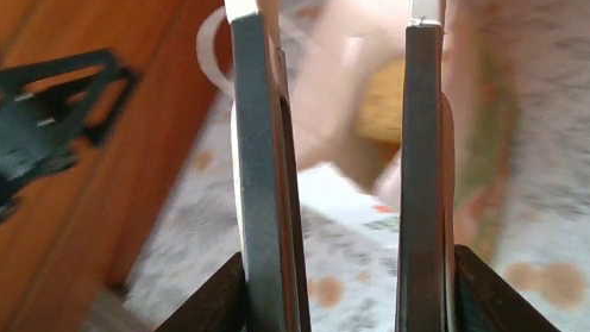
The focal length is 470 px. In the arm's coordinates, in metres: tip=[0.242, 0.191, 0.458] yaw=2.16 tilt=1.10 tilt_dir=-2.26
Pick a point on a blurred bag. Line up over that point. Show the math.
Blurred bag: pixel (340, 52)
Going straight down, the gripper lands at: (351, 270)
Gap right in the picture ≈ -0.127 m
Gap up in the picture ≈ 0.262 m
Picture right, in the arm's axes = (cos(yaw), sin(yaw)) = (cos(2.16), sin(2.16)) = (-0.556, 0.831)
Picture up, in the arm's axes = (-sin(yaw), cos(yaw)) = (-0.831, -0.556)
Move = gap right × picture right + gap up × picture up = -0.127 × (-0.556, 0.831) + 0.262 × (-0.831, -0.556) = (-0.147, -0.251) m
New position = tip + move = (0.242, 0.191) + (-0.147, -0.251) = (0.095, -0.060) m
Length of the move = √((-0.147)² + (-0.251)²) = 0.291 m
Already lined up (within 0.02 m)? 0.291 ≥ 0.02, so no
